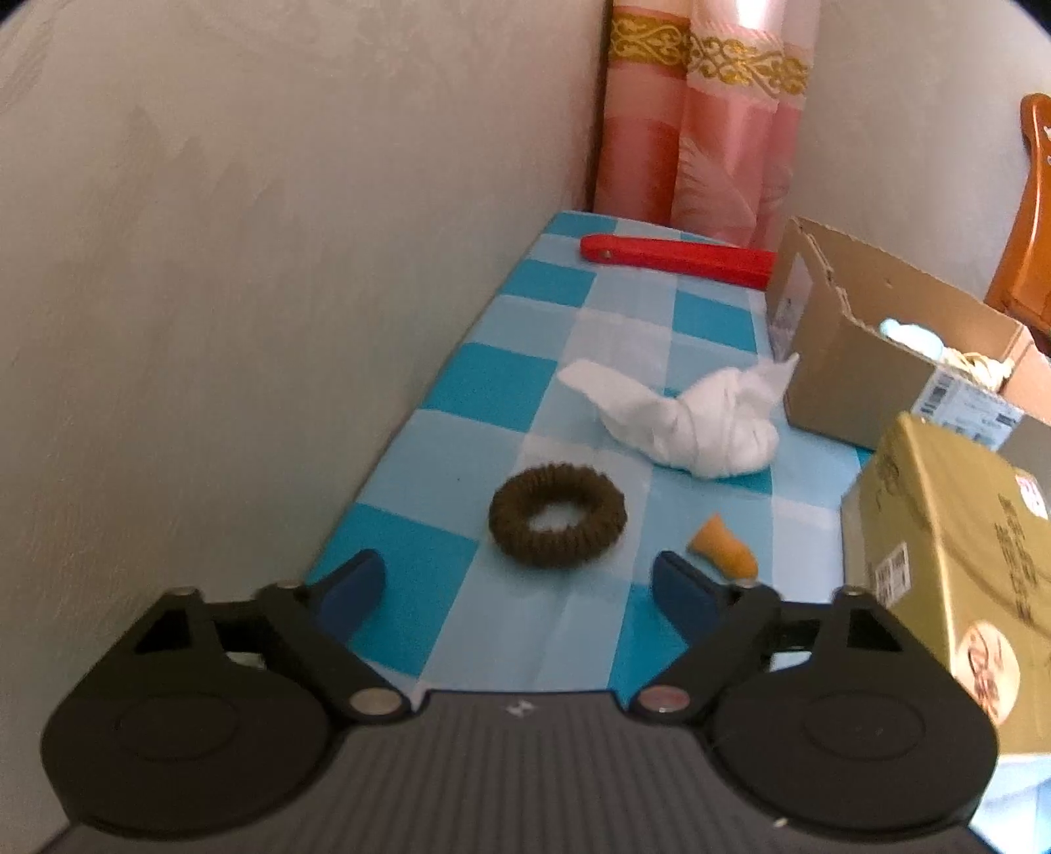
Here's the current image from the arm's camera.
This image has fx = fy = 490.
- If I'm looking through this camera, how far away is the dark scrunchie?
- roughly 17.3 centimetres
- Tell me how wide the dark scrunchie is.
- roughly 4.8 centimetres
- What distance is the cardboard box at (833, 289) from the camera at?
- roughly 18.1 centimetres
